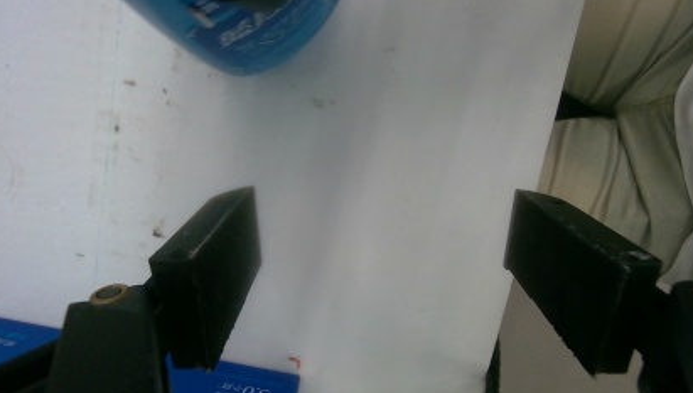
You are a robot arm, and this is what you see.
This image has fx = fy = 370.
Which is nearer to us in this shot, the bottle @ (243, 29) or the spot at pixel (209, 169)? Tell me briefly.

the bottle @ (243, 29)

Distance from the spot at pixel (42, 198) to the box @ (235, 383)? Tell me briefly.

Close to 184 millimetres.

How far does the camera sit from the spot at pixel (338, 255)? Answer in a sentence.

It's roughly 260 millimetres from the lens.

Is the box @ (235, 383) out past 100 millimetres from the camera?

Yep

